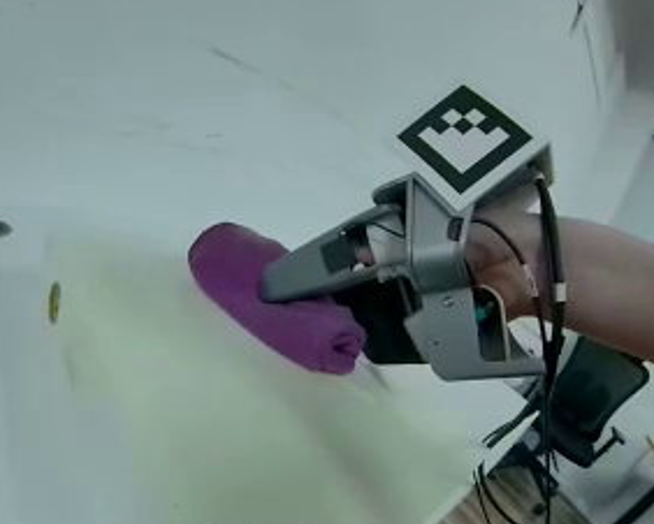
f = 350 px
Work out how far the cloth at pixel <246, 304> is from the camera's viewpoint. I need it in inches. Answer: 10.0 in
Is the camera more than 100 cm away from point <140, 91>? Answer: nope
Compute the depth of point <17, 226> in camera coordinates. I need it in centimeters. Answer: 35.8 cm
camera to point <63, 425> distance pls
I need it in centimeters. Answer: 15.7 cm
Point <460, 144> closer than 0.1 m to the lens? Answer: nope
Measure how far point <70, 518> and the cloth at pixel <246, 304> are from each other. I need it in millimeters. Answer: 182 mm
